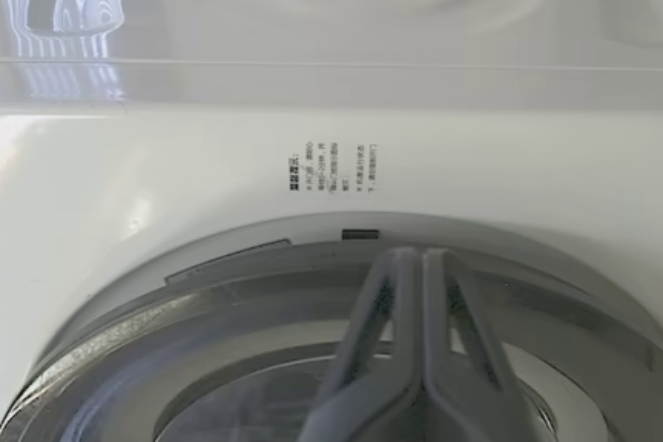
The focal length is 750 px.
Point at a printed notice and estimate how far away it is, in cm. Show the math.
Pixel: (333, 168)
Edge pixels: (287, 167), (381, 167)
Size in the image = 381 − 287 = 94 px
True size ≈ 4.7 cm
Depth = focal length × true size ÷ size in the image = 750 × 4.7 ÷ 94 = 37.5 cm
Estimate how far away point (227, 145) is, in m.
0.37
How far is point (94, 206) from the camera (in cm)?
38.7
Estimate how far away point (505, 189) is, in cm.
38.8
